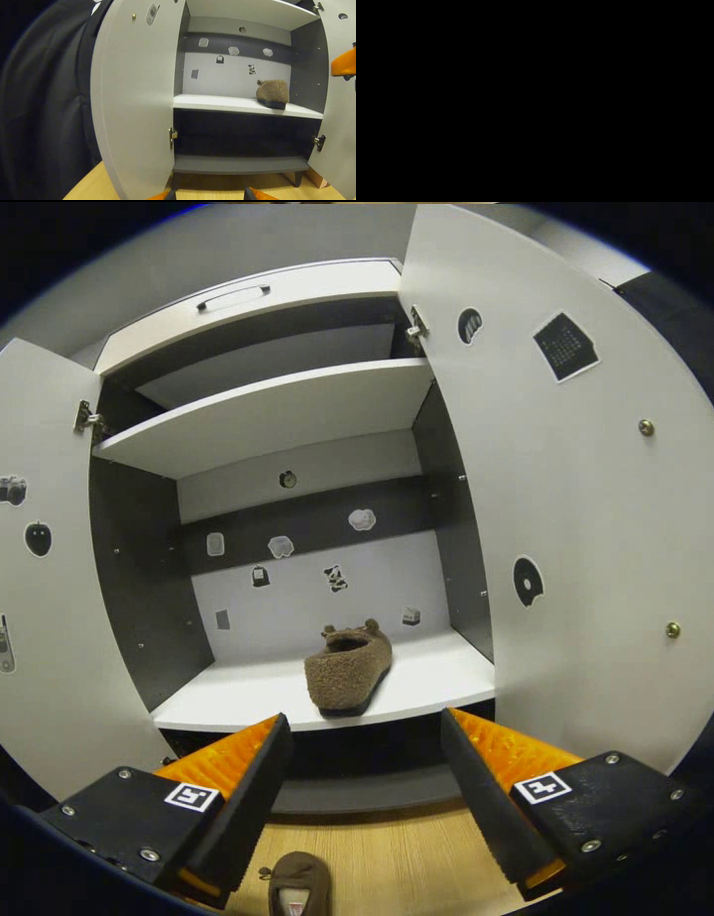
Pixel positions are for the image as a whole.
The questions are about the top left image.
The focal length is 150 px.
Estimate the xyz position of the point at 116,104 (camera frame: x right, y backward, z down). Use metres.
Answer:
(-0.064, -0.144, 0.002)

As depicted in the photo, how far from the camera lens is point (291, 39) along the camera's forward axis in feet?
1.822

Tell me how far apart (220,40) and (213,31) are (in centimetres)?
6.7

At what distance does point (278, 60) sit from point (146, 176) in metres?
0.773

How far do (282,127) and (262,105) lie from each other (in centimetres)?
37.0

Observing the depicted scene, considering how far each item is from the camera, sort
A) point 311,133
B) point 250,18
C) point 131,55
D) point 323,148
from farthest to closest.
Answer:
point 250,18 > point 311,133 > point 323,148 > point 131,55

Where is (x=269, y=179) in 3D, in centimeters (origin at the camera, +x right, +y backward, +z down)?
(37.5, -43.9, 36.8)

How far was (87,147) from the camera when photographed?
2.841ft

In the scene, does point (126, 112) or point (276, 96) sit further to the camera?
point (276, 96)

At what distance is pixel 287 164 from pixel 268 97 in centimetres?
29.3

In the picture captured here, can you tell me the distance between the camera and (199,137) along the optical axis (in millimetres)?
635

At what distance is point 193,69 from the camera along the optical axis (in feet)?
2.329

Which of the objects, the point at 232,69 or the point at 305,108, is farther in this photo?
the point at 232,69

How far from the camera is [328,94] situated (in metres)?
0.298

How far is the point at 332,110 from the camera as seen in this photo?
269mm

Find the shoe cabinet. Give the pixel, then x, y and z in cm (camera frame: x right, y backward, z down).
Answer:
(237, 165), at (18.7, -39.9, 23.7)

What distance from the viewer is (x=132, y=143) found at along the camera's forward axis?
6.99 inches

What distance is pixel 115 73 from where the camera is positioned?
0.138 meters
